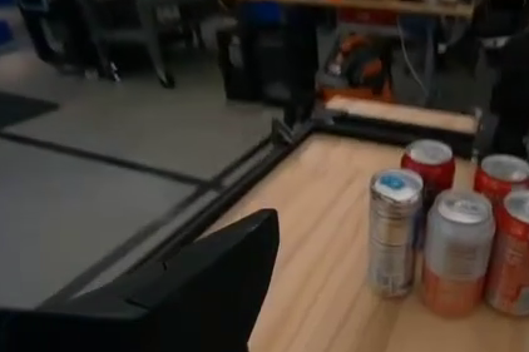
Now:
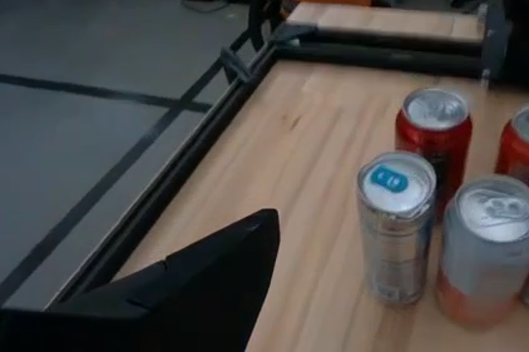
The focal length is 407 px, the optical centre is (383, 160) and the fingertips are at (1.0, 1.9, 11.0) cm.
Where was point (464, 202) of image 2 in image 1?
[442, 203]
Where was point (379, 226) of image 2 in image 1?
[381, 209]
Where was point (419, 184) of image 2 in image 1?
[412, 187]
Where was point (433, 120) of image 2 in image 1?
[427, 159]
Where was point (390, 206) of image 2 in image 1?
[391, 195]
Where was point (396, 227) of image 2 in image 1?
[394, 211]
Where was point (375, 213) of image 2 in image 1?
[380, 199]
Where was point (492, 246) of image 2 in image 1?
[458, 226]
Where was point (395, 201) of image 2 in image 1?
[395, 194]
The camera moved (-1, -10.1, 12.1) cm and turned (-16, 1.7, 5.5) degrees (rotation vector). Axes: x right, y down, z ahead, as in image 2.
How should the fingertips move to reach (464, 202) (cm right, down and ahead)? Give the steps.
In image 1: (442, 203)
Lens distortion: small
Corrected for the turn = (442, 203) rotated by (16, -1.7, -5.5) degrees = (429, 83)
Parallax in y = 83 − 202 = -119 px
Pixels from centre = 83 − 160 = -77 px
Depth = (focal length × move down − pixels from centre × move ahead) ÷ parallax = (407 × (-10.1) − (-77) × 12.1) ÷ (-119) = (-4110.7 − (-931.7)) ÷ (-119) = -3179 ÷ (-119) = 26.7 cm
Right of the camera = (x − centre x) × depth ÷ focal length = (464 − 383) × 26.7 ÷ 407 = 5.3 cm
Down from the camera = (y − centre y) × depth ÷ focal length = (202 − 160) × 26.7 ÷ 407 = 2.8 cm
From the fingertips = (right, down, depth) − fingertips = (5.3, 2.8, 26.7) − (1.0, 1.9, 11.0) = (4.3, 0.9, 15.7) cm
Between the fingers? no
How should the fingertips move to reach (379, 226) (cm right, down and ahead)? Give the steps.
In image 1: (381, 209)
Lens distortion: small
Corrected for the turn = (381, 209) rotated by (16, -1.7, -5.5) degrees = (368, 95)
Parallax in y = 95 − 226 = -131 px
Pixels from centre = 95 − 160 = -65 px
Depth = (focal length × move down − pixels from centre × move ahead) ÷ parallax = (407 × (-10.1) − (-65) × 12.1) ÷ (-131) = (-4110.7 − (-786.5)) ÷ (-131) = -3324.2 ÷ (-131) = 25.4 cm
Right of the camera = (x − centre x) × depth ÷ focal length = (379 − 383) × 25.4 ÷ 407 = -0.2 cm
Down from the camera = (y − centre y) × depth ÷ focal length = (226 − 160) × 25.4 ÷ 407 = 4.1 cm
From the fingertips = (right, down, depth) − fingertips = (-0.2, 4.1, 25.4) − (1.0, 1.9, 11.0) = (-1.2, 2.2, 14.4) cm
Between the fingers? no
